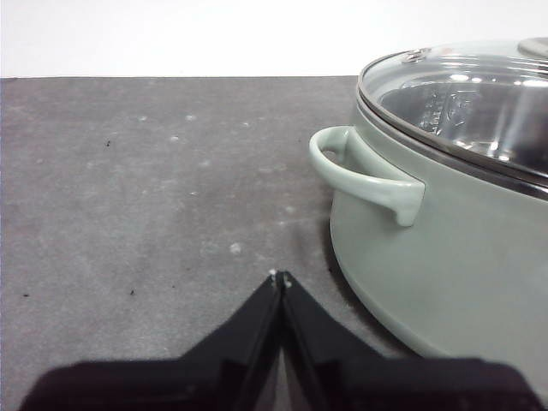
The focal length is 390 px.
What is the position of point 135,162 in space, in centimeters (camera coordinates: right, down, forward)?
(-16.5, -5.0, 44.5)

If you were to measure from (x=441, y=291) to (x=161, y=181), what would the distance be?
30.9 centimetres

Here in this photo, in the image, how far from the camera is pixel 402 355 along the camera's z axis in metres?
0.244

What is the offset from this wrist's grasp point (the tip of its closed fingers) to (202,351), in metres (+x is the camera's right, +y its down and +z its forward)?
(-0.016, 0.004, -0.051)

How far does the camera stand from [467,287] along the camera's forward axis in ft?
0.598

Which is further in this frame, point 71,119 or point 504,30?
point 504,30

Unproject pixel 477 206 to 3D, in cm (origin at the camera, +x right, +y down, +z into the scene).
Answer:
(8.3, 0.0, 16.5)

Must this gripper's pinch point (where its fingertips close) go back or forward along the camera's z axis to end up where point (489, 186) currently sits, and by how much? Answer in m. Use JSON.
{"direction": "forward", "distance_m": 0.026}

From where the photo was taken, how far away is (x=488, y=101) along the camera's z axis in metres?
0.327

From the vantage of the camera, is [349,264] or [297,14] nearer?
[349,264]

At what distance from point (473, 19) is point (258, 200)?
63.5cm

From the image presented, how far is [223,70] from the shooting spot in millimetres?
737

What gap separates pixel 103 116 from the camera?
1.818ft

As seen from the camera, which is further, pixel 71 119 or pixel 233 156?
pixel 71 119

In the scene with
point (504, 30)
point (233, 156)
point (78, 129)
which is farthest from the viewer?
point (504, 30)

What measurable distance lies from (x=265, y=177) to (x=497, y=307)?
28.5 cm

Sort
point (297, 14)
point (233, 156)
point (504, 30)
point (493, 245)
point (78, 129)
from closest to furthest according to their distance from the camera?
point (493, 245)
point (233, 156)
point (78, 129)
point (297, 14)
point (504, 30)

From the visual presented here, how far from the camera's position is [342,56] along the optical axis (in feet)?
2.469

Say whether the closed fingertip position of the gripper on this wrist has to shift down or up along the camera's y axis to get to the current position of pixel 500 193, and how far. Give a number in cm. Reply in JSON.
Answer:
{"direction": "up", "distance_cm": 3.2}

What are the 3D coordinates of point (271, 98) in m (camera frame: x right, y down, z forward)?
(-0.014, -0.176, 0.636)

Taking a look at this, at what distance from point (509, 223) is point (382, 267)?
0.251ft

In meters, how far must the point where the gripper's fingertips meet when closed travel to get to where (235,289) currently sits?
0.163

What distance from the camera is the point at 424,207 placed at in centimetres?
18.3

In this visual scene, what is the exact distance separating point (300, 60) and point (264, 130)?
0.931 ft

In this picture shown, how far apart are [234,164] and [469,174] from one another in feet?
1.037

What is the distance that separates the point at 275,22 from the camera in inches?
27.65

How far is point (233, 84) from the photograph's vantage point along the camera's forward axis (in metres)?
0.696
